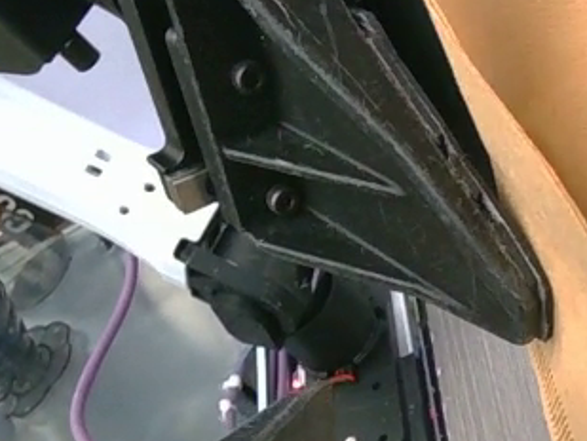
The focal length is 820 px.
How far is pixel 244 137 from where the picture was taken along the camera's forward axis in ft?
0.620

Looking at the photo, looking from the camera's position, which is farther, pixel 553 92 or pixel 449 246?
pixel 449 246

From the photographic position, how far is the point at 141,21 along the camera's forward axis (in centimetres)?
19.1

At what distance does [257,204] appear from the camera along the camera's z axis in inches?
7.74

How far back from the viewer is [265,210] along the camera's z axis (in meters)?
0.198

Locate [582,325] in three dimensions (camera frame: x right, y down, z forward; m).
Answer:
(0.049, 0.018, 0.133)

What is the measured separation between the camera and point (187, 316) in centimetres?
71.7

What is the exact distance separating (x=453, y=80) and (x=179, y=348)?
0.554 meters

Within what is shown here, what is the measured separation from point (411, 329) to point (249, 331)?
117mm

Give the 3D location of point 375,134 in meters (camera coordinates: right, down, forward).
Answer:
(0.016, -0.016, 0.160)

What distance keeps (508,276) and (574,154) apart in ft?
0.133

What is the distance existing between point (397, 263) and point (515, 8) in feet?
0.243

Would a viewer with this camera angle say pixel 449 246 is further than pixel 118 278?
No

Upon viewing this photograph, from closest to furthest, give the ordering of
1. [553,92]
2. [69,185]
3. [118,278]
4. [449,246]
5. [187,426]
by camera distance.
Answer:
[553,92] < [449,246] < [69,185] < [187,426] < [118,278]

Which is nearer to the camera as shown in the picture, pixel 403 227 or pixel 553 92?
pixel 553 92

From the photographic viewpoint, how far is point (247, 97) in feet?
0.612

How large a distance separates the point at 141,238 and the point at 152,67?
0.295 m

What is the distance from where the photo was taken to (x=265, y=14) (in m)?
0.159

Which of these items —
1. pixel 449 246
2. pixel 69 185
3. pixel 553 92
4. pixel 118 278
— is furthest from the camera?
pixel 118 278

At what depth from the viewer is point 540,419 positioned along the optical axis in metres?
0.452

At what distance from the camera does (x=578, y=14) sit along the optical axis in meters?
0.116

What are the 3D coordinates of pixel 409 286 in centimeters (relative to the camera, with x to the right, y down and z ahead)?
(2.5, 1.4, 17.5)

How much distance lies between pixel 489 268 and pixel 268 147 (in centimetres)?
6.0
